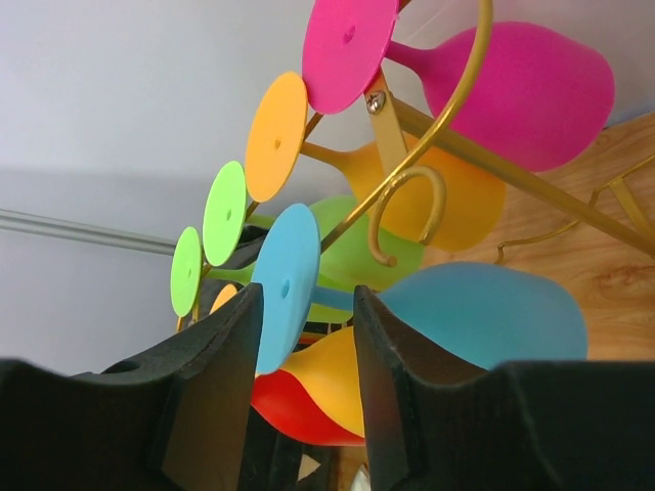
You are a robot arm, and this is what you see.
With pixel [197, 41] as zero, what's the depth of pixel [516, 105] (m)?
-0.11 metres.
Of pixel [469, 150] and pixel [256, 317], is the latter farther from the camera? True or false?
False.
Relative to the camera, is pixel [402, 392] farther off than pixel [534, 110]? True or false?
False.
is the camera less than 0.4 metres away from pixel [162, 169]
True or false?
False.
